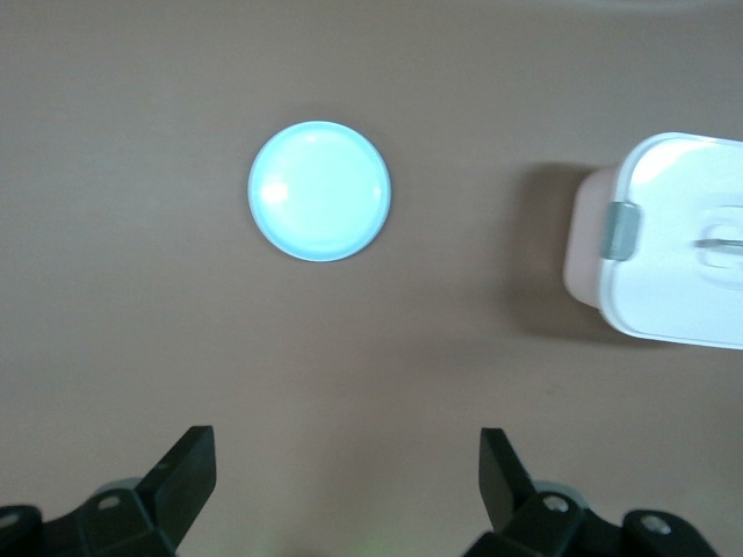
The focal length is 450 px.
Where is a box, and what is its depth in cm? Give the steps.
Position in the image: (679, 244)
Edge pixels: (653, 136), (653, 338)
Apparent size = 338 − 136 = 202 px
Real size ≈ 23.2 cm
Distance = focal length × real size / apparent size = 450 × 23.2 / 202 = 51.7 cm
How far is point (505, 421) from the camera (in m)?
0.69
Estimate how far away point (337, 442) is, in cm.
66.4
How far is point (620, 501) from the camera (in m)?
0.72
